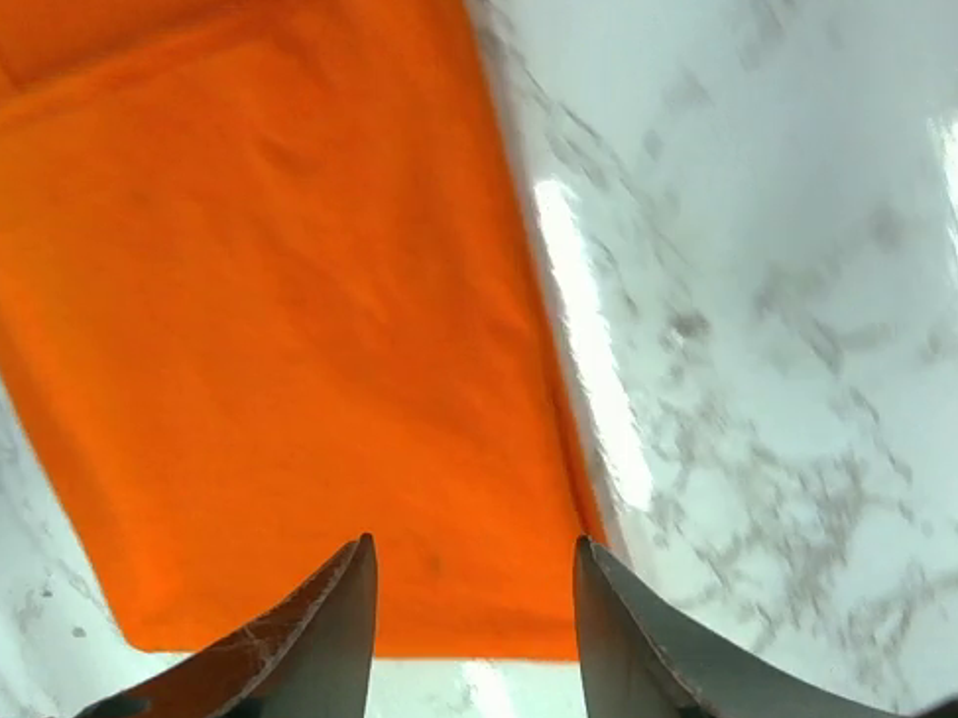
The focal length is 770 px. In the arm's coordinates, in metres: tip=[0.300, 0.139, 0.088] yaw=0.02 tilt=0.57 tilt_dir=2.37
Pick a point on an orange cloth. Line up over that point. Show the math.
Orange cloth: pixel (221, 197)
Going straight down, the gripper lands at: (591, 406)
Error right in the image: about -0.105 m
Error up in the image: about 0.053 m
Image right, in the arm's axes = (cos(yaw), sin(yaw)) = (cos(0.02), sin(0.02)) = (1.000, 0.020)
Image up, in the arm's axes = (-sin(yaw), cos(yaw)) = (-0.020, 1.000)
Move = error right * image right + error up * image up = -0.105 * (1.000, 0.020) + 0.053 * (-0.020, 1.000) = (-0.106, 0.051) m
Target = tip + move = (0.300, 0.139) + (-0.106, 0.051) = (0.194, 0.190) m
Length of the move = sqrt((-0.106)^2 + 0.051^2) = 0.118 m
Lined up before moving (within 0.02 m)? 0.118 >= 0.02, so no
